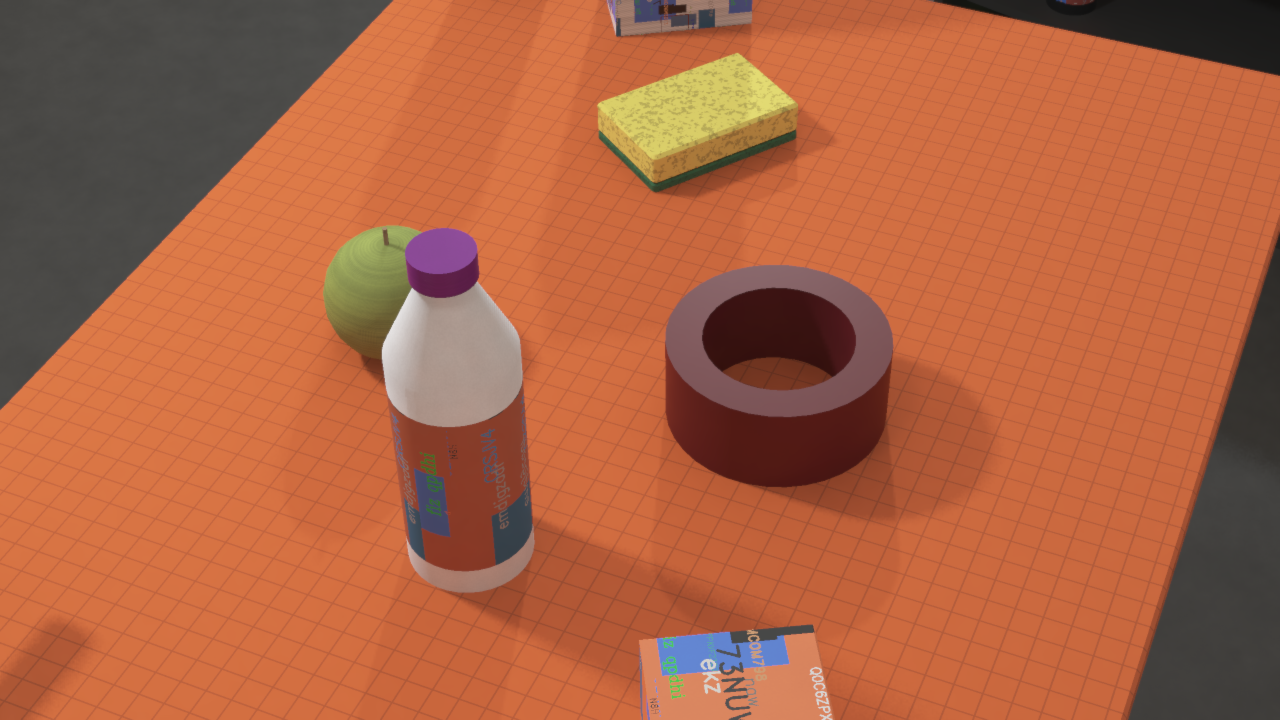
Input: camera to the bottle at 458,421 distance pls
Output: 84.8 cm
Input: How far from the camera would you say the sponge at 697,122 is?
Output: 115.0 cm
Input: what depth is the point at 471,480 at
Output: 87.3 cm
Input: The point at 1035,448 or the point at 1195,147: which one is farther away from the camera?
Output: The point at 1195,147
